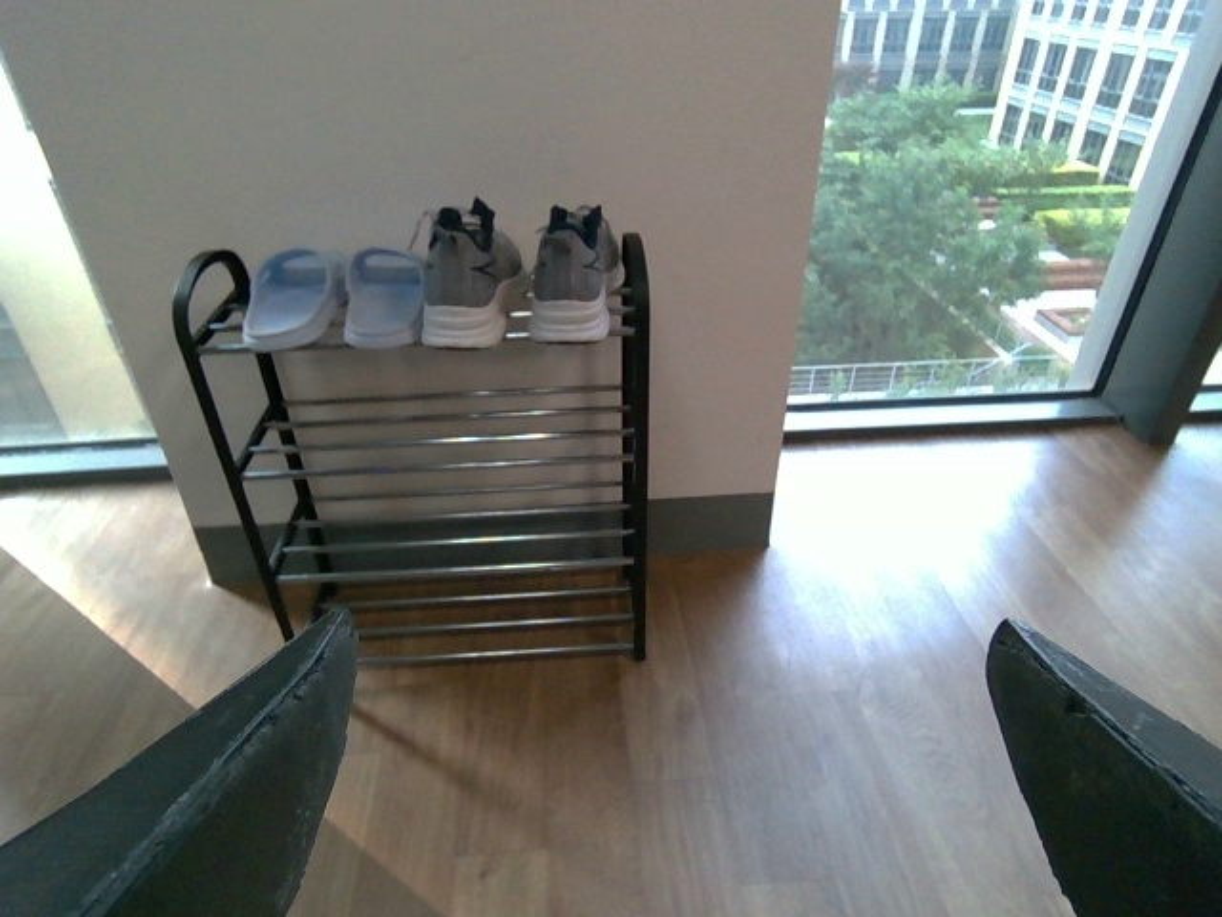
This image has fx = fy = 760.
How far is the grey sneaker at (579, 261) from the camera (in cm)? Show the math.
Real size ~ 13.6 cm
Edges: (573, 341), (584, 206)
Apparent size = sqrt((584 - 573)**2 + (341 - 206)**2) = 135 px
Depth = focal length * real size / apparent size = 760 * 13.6 / 135 = 76.6 cm
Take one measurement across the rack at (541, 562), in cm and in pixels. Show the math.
Real size ~ 50.2 cm
Edges: (217, 456), (647, 446)
Apparent size = sqrt((647 - 217)**2 + (456 - 446)**2) = 430 px
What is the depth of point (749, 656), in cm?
109.0
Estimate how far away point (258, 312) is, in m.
0.775
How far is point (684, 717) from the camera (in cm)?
100.1
